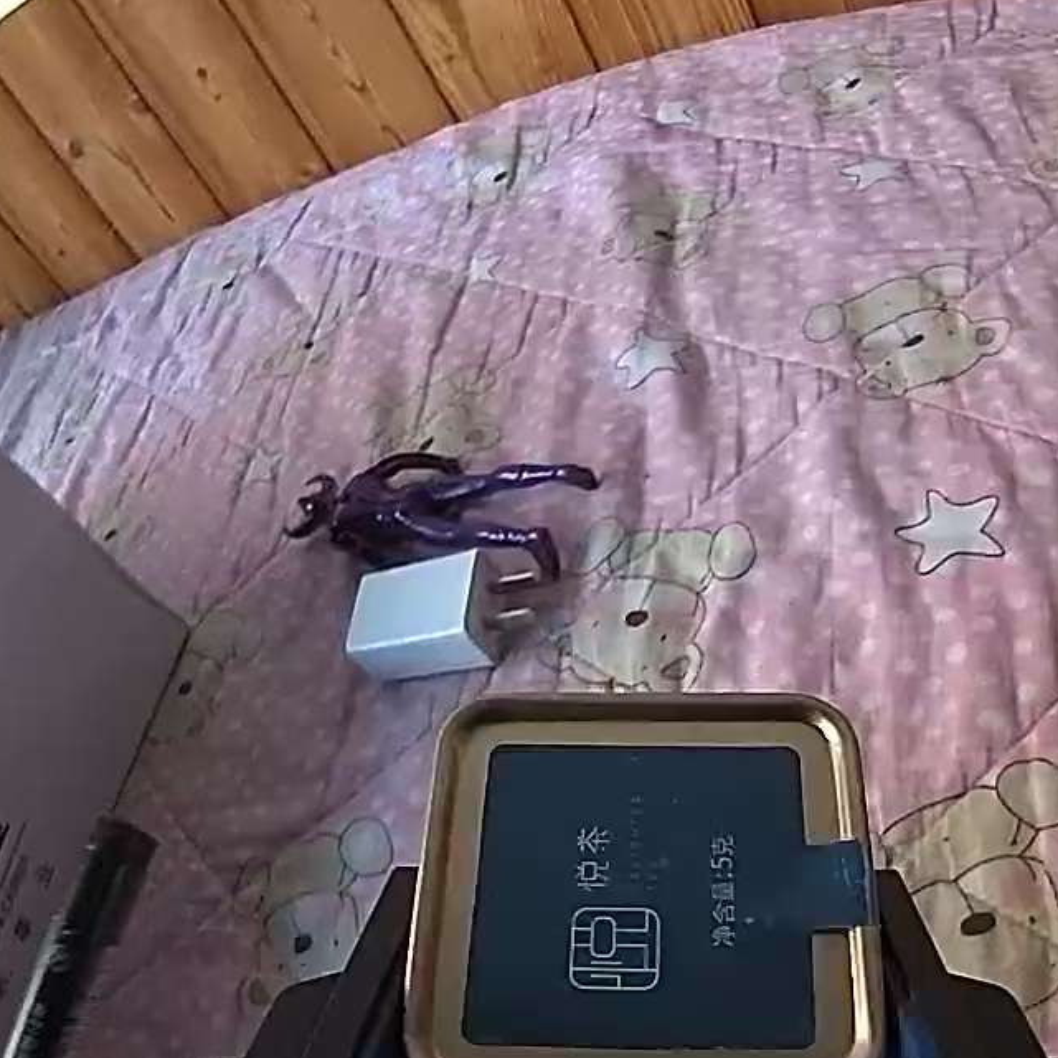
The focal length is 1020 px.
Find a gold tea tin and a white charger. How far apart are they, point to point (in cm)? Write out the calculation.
Gold tea tin: pixel (647, 944), depth ~ 9.8 cm
White charger: pixel (418, 618), depth ~ 28.8 cm
Gap across the image ~ 7.3 cm
Depth gap = 28.8 - 9.8 = 19.0 cm
Distance = sqrt(gap across the image**2 + depth gap**2) = sqrt(7.3**2 + 19.0**2) = 20.4 cm
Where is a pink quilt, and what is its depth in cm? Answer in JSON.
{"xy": [977, 357], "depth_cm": 29.2}
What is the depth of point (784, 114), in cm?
41.4
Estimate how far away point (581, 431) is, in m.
0.334
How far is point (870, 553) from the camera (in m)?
0.264
